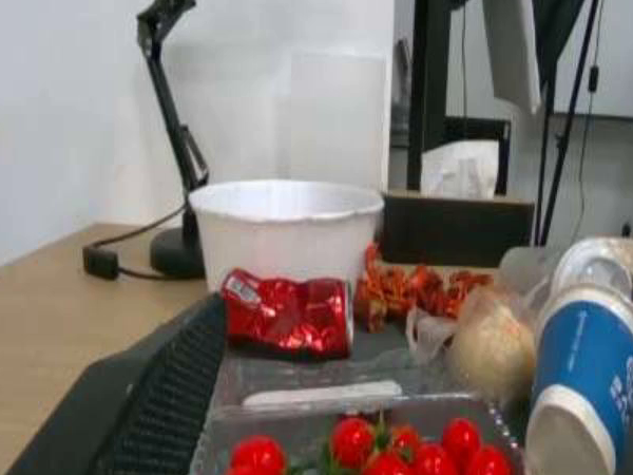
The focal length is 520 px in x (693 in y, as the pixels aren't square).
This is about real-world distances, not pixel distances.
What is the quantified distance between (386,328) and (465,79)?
218.5 cm

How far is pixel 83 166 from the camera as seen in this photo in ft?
3.013

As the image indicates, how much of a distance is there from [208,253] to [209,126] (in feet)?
1.151

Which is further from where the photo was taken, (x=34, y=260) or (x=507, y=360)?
(x=34, y=260)

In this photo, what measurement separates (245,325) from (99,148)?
544mm

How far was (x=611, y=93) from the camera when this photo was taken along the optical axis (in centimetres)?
246.2

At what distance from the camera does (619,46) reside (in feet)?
7.933

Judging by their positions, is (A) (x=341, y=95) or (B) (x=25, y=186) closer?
(A) (x=341, y=95)

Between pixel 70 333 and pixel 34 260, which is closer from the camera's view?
pixel 70 333

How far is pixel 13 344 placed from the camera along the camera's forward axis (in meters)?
0.511

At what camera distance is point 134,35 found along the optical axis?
2.865 ft

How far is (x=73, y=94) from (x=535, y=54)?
3.287 ft

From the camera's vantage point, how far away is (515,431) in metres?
0.360

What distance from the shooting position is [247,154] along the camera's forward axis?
87.9 cm

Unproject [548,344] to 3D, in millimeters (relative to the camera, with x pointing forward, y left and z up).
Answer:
(341, -163, -57)

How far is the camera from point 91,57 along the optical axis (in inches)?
34.91

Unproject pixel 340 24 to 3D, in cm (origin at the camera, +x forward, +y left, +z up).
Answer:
(82.6, -4.2, 25.3)

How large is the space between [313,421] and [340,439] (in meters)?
0.036

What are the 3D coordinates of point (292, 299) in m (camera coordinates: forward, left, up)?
(0.494, 0.019, -0.044)

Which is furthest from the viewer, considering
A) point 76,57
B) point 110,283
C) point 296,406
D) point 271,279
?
point 76,57

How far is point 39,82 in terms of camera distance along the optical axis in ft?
2.967

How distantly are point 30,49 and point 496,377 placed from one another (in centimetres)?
83.7

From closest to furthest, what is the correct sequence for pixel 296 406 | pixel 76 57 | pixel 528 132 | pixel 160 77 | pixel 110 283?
pixel 296 406 < pixel 110 283 < pixel 160 77 < pixel 76 57 < pixel 528 132
